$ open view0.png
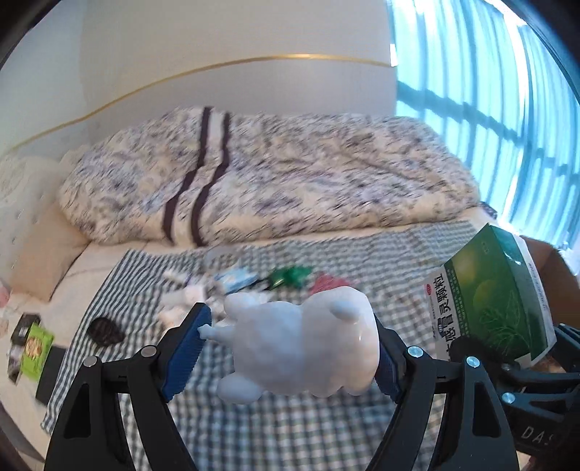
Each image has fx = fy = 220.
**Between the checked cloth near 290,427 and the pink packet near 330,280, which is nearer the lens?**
checked cloth

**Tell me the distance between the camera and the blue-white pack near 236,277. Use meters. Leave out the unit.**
0.413

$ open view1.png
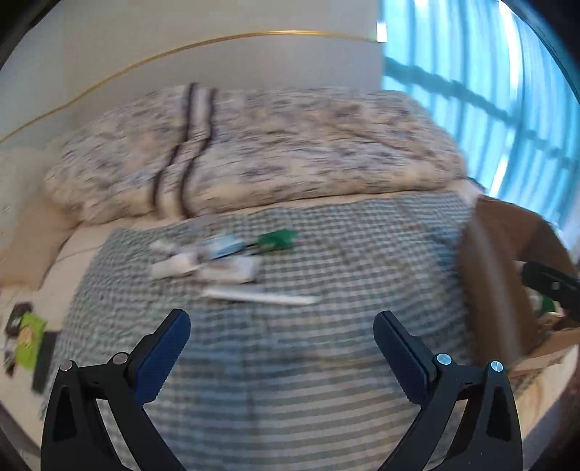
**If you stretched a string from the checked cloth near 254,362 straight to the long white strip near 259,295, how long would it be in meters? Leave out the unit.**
0.110

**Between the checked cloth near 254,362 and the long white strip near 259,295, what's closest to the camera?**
checked cloth

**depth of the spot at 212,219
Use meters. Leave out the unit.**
0.479

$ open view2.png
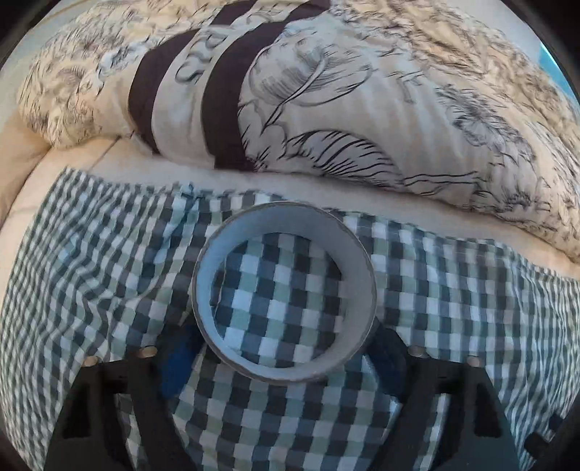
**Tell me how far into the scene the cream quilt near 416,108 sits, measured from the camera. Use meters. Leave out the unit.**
0.105

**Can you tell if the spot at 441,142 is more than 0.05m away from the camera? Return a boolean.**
True

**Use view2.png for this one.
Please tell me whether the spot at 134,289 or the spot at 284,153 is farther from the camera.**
spot at 284,153

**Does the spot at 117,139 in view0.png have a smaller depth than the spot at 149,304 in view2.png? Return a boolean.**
False

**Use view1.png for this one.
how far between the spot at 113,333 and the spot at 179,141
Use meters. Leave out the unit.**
0.642

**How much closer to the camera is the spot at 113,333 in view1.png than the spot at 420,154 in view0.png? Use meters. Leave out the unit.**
0.335

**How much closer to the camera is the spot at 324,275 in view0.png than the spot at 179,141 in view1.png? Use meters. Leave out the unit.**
0.230

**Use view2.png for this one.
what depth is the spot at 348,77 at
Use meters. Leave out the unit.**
0.115

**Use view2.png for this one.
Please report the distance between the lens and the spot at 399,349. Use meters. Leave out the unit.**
0.072

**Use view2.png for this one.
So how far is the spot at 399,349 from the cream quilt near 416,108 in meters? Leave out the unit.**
0.141

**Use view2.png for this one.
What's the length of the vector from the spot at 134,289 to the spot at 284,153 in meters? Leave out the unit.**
0.135

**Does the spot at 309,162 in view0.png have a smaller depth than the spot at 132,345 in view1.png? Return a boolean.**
False

